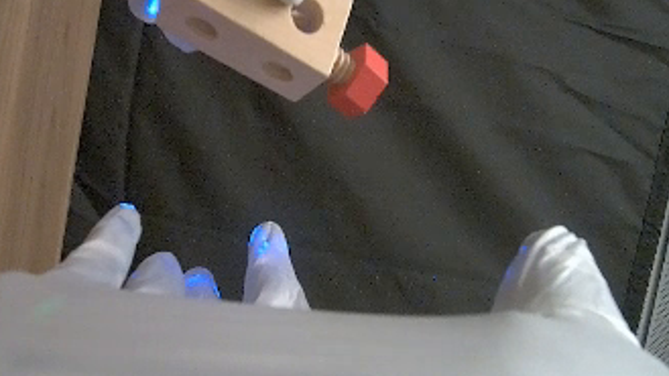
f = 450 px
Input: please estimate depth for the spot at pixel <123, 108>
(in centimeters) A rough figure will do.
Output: ~52 centimeters
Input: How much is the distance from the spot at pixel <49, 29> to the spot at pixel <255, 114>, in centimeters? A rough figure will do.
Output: ~25 centimeters
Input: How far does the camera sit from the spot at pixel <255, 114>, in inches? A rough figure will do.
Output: ~23 inches
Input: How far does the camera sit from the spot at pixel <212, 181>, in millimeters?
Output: ~554 millimeters
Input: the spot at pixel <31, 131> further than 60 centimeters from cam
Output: no
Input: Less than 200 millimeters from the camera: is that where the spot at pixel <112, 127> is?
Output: no
